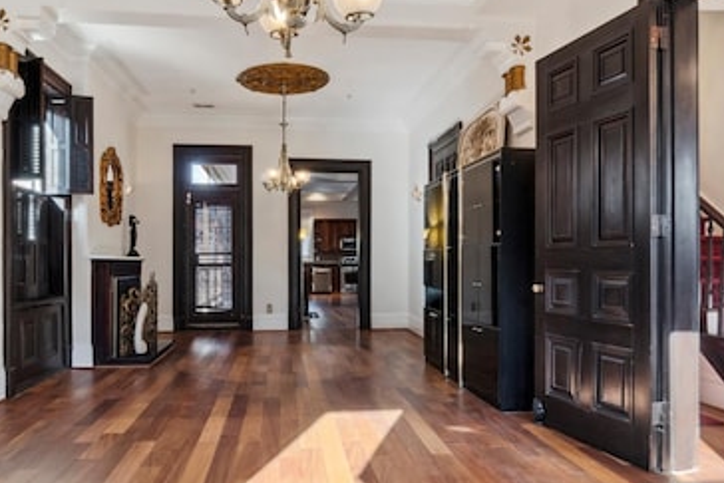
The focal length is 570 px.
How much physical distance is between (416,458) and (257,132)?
6.60 m

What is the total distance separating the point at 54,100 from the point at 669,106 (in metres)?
4.88

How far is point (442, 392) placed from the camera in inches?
178

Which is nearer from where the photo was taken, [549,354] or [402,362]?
[549,354]

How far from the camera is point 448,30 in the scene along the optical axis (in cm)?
462

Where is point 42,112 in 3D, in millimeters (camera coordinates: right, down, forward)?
(-2585, -1035, 4542)

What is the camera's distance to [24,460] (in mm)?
2839

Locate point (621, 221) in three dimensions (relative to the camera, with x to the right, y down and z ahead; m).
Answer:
(1.34, -0.10, 2.99)

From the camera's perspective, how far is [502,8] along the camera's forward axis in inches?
173

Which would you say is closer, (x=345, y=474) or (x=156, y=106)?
(x=345, y=474)

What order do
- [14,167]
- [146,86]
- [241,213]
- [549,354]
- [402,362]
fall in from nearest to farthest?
[549,354] → [14,167] → [402,362] → [146,86] → [241,213]

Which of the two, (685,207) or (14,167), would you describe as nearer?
(685,207)

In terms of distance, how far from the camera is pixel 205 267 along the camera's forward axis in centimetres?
847

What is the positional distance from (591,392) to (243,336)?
18.0 ft

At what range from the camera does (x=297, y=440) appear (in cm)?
326

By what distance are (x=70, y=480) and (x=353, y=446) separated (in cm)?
145

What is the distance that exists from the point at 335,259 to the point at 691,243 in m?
15.2

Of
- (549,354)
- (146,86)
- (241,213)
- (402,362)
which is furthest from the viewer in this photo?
(241,213)

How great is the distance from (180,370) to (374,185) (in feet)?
15.0

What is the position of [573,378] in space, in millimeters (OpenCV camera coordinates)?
(1227, 806, 3301)

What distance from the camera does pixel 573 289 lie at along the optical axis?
331cm

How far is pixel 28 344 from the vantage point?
15.2ft

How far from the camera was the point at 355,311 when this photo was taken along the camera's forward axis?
1156 centimetres
